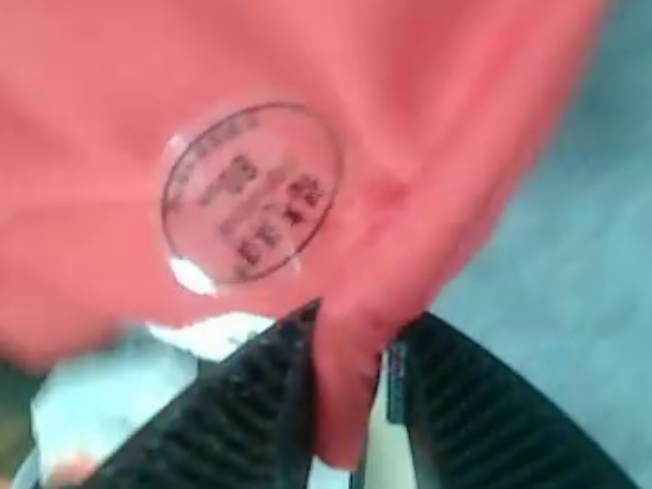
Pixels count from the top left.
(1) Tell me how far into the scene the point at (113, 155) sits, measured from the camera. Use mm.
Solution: Looks like 190 mm.
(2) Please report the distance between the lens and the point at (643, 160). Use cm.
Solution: About 16.1 cm.
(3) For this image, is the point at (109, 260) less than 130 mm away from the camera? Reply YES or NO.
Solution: NO
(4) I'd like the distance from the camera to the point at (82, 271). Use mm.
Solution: 214 mm from the camera.
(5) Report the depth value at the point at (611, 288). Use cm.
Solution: Maybe 18.7 cm.
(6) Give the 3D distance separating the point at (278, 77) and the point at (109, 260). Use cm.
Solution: approx 7.3 cm
